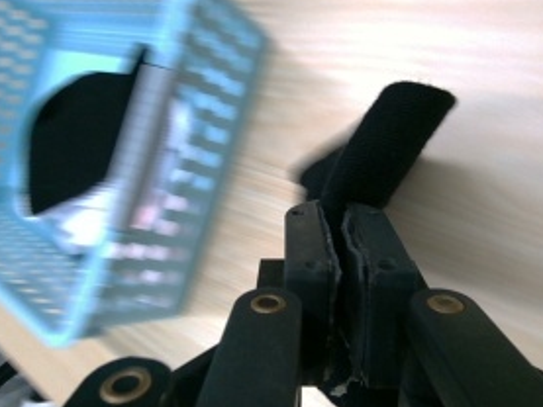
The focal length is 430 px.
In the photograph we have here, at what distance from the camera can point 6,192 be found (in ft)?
1.408

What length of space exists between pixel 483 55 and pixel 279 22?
0.426 ft

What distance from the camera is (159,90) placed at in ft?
0.652

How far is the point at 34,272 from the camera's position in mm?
285

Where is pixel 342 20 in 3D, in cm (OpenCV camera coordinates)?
(4.1, -10.7, 24.8)

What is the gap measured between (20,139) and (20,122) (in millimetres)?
17

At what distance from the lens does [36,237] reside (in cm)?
36.2

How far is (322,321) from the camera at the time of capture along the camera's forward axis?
80 millimetres

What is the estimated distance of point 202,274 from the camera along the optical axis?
27.5 centimetres

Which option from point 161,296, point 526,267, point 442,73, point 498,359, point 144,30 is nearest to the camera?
point 498,359

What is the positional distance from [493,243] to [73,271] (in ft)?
0.894

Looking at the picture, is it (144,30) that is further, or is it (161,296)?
(144,30)

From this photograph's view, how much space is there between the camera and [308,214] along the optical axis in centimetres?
11.2

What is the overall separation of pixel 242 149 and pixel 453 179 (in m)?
0.131

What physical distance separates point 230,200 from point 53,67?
10.57 inches

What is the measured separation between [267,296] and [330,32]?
21.4cm

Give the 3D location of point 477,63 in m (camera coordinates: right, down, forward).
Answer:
(0.100, -0.068, 0.201)

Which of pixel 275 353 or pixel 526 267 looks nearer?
pixel 275 353

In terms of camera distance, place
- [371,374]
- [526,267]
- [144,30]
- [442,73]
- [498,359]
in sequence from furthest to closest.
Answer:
[144,30] > [442,73] > [526,267] > [371,374] > [498,359]

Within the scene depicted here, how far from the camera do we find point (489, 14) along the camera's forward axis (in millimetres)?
201

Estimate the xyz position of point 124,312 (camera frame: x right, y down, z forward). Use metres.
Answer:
(-0.080, 0.060, 0.236)

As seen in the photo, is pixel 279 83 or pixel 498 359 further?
pixel 279 83

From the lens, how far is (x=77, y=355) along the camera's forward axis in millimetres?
333
